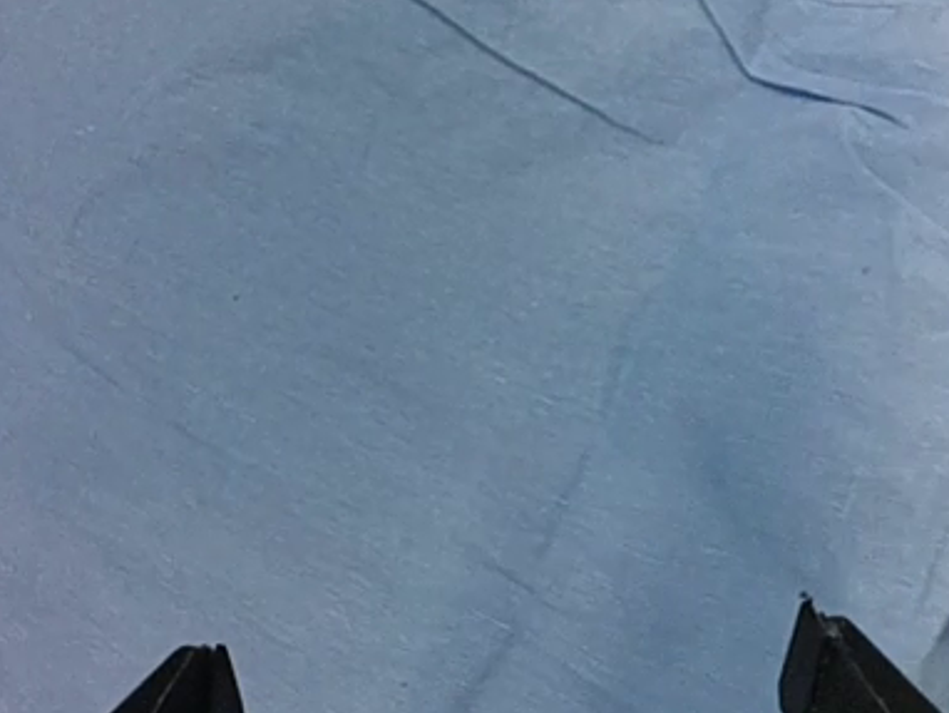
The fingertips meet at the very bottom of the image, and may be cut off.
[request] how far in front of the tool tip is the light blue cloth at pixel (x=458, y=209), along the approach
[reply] 6.3 in
